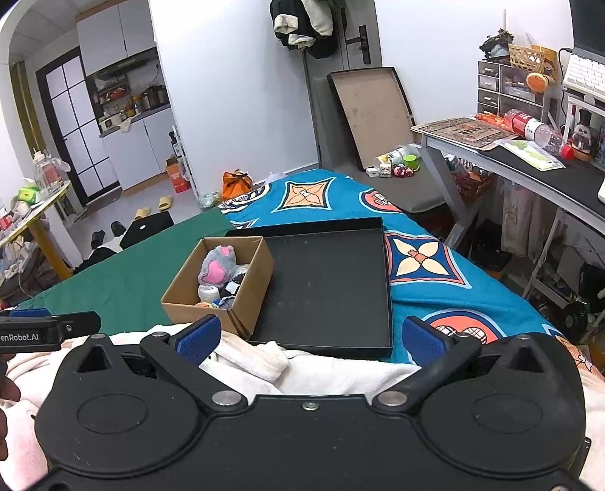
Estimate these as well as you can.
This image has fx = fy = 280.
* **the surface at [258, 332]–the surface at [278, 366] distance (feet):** 0.4
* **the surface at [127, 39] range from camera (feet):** 5.8
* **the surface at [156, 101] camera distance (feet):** 7.8
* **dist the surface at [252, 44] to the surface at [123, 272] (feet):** 5.0
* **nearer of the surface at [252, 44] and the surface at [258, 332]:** surface at [258, 332]
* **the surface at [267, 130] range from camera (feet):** 5.8
